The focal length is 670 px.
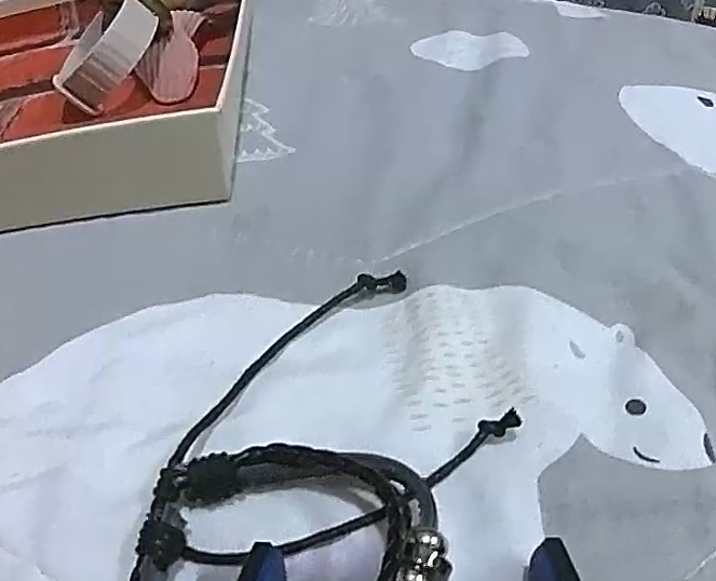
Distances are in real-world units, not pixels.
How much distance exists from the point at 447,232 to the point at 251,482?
10.1 cm

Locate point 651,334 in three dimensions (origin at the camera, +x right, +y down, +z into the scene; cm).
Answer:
(7.8, 1.0, 16.6)

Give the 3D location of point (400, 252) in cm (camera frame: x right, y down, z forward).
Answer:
(1.2, -1.1, 19.6)

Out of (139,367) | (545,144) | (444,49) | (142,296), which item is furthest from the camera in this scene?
(444,49)

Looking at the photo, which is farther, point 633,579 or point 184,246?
point 184,246

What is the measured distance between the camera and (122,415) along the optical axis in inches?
6.05

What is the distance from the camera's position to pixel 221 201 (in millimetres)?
223

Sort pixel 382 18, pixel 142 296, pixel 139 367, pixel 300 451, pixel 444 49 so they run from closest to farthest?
pixel 300 451
pixel 139 367
pixel 142 296
pixel 444 49
pixel 382 18

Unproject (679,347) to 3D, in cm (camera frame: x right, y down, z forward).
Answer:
(8.5, 1.3, 16.2)

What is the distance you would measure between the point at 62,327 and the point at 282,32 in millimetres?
236

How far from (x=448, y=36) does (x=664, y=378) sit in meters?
0.25

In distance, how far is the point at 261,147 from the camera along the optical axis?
0.25 meters

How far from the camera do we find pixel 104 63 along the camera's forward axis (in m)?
0.26

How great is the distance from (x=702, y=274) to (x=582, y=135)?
0.09 meters

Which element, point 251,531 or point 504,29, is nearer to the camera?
point 251,531

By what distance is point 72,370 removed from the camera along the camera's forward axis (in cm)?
16.6

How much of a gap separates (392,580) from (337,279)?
0.315 ft

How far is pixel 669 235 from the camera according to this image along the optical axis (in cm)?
20.2

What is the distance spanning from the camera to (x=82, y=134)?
19.7 centimetres

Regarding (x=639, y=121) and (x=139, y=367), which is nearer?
(x=139, y=367)

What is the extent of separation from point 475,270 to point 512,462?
0.216 feet

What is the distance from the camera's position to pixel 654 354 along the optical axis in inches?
6.29

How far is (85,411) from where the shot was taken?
0.15m
